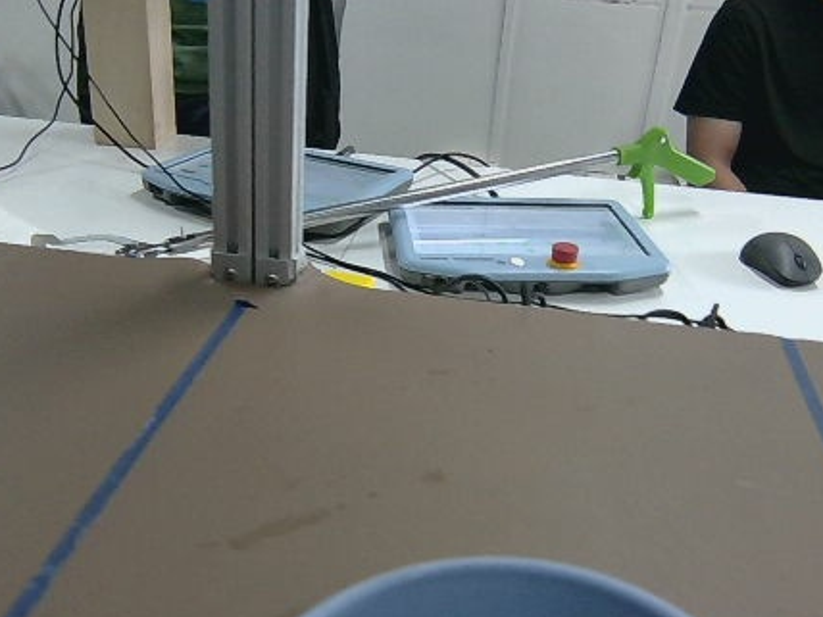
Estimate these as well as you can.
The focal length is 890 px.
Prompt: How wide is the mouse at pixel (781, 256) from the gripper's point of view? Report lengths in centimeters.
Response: 8.9 centimeters

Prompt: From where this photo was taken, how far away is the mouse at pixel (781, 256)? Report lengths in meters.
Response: 1.016 meters

